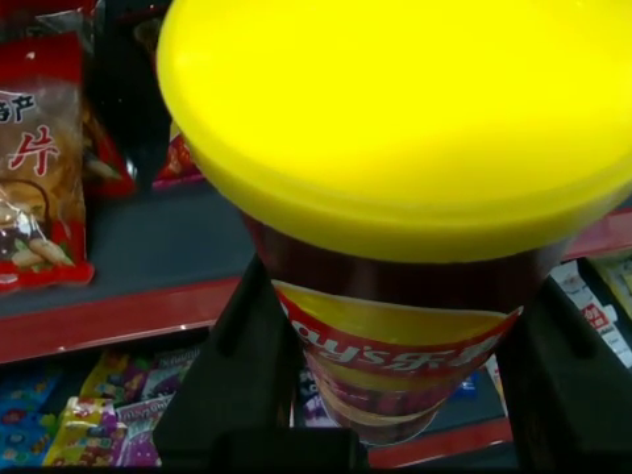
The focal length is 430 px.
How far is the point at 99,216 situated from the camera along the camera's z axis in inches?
19.12

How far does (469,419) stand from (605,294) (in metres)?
0.389

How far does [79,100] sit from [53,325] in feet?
0.785

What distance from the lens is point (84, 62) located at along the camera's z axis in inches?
19.26

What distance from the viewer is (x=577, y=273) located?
0.766m

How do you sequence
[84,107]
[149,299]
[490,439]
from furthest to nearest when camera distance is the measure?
[490,439], [84,107], [149,299]

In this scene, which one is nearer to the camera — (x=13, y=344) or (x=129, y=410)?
(x=13, y=344)

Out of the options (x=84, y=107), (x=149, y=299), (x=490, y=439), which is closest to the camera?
(x=149, y=299)

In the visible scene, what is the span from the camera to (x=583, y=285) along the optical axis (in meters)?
0.747

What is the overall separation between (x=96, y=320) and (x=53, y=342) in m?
0.046

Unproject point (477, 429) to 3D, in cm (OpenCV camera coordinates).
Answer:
(25.4, 30.4, 64.1)

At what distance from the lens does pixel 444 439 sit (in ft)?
2.106

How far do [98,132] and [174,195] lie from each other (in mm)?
118

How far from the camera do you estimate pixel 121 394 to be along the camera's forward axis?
0.768m

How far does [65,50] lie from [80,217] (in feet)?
0.600

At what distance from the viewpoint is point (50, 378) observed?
824 mm

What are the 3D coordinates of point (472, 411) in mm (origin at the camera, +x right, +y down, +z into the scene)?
(250, 280, 656)

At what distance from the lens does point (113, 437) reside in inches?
27.77

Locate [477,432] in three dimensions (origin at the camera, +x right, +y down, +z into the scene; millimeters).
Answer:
(254, 308, 641)

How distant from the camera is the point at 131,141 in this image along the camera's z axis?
559 mm

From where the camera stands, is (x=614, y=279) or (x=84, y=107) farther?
(x=614, y=279)

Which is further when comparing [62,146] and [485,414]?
[485,414]

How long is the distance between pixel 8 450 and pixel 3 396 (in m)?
0.107
